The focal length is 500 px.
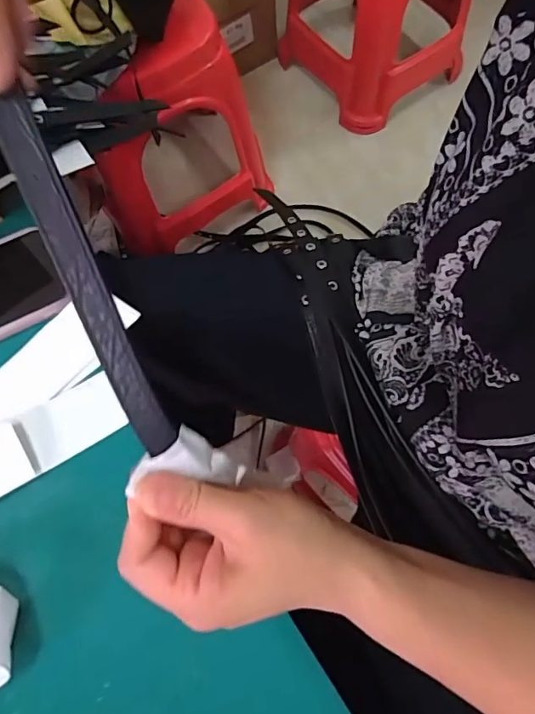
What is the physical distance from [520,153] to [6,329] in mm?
371

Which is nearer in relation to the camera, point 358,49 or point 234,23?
point 358,49

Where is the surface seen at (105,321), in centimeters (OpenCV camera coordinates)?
(-7.2, -1.7, 22.5)

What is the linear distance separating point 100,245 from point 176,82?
1.890 ft

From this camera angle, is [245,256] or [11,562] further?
[245,256]

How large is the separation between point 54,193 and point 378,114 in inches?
50.70

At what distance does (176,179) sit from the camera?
47.64 inches

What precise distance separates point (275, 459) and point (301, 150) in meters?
0.886

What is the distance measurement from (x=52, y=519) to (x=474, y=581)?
273mm

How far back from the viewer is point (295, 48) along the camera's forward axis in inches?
51.55

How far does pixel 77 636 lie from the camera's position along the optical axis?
34.3 centimetres

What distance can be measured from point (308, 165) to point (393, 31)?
364 mm

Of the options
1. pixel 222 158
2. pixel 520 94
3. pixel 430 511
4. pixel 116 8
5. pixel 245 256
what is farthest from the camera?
pixel 222 158

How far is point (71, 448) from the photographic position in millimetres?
370

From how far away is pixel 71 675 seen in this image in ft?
1.093

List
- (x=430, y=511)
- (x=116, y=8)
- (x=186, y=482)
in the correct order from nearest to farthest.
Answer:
(x=186, y=482), (x=430, y=511), (x=116, y=8)

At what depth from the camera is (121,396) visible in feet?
0.774

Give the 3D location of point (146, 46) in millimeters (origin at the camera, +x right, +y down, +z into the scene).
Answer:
(-198, -511, 771)

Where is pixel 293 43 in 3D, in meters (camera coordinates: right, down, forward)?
(0.071, -0.875, 1.298)

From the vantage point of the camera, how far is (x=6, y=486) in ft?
1.170

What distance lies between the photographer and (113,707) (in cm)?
32.8

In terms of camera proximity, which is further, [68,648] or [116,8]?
[116,8]

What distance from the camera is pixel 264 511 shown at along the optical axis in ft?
0.798
